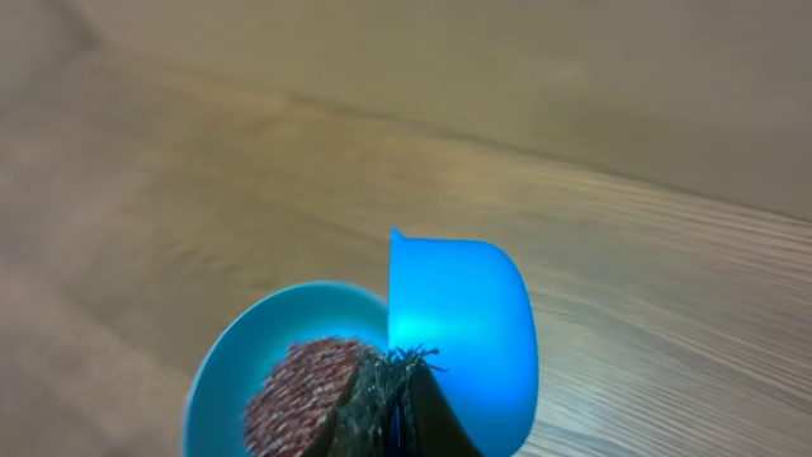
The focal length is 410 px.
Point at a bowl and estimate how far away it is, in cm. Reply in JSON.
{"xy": [325, 309], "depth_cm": 32.8}
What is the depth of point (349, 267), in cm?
43.0
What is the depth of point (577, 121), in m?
0.406
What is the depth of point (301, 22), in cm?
47.2
